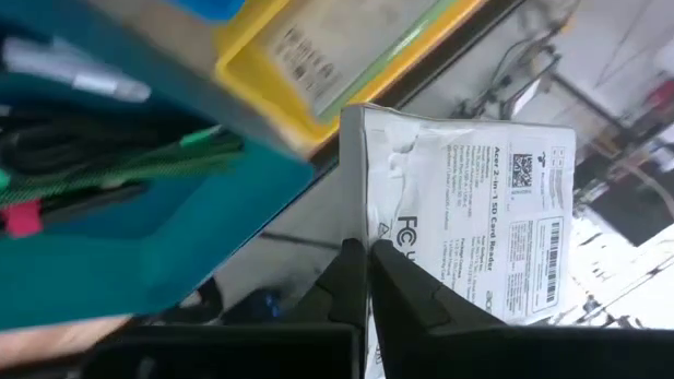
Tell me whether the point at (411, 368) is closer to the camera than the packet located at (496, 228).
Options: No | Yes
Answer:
Yes
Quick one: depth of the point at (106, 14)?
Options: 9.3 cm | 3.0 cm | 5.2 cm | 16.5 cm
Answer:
16.5 cm
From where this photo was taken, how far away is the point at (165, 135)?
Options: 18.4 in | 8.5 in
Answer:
8.5 in
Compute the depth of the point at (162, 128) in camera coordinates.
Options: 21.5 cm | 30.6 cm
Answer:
21.5 cm
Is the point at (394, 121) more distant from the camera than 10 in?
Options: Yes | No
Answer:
No
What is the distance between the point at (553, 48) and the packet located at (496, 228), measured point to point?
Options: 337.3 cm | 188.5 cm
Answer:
337.3 cm
